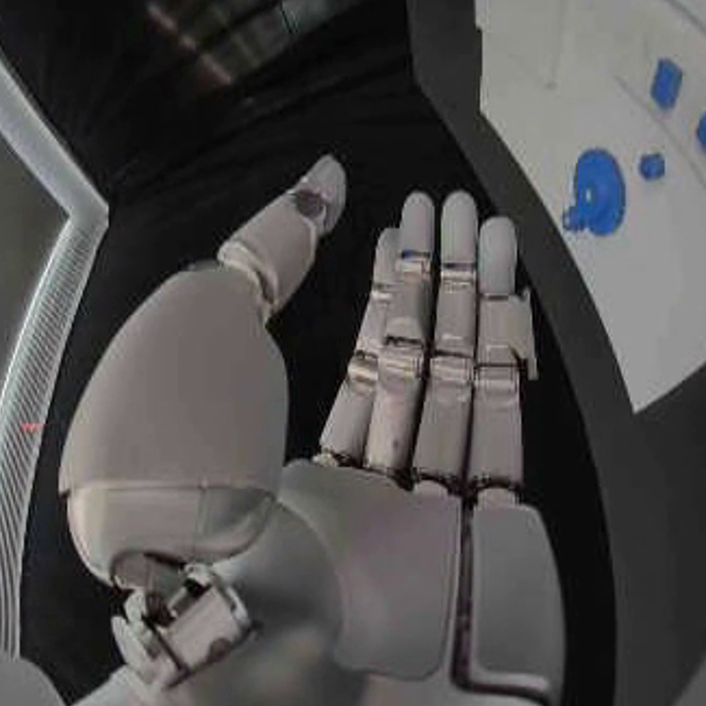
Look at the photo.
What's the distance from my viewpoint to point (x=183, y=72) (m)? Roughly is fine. 0.81
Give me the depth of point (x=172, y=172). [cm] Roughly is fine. 108
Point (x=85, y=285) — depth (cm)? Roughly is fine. 100
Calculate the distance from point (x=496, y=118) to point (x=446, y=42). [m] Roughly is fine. 0.18
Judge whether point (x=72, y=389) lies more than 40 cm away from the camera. Yes.
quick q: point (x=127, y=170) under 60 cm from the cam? No.
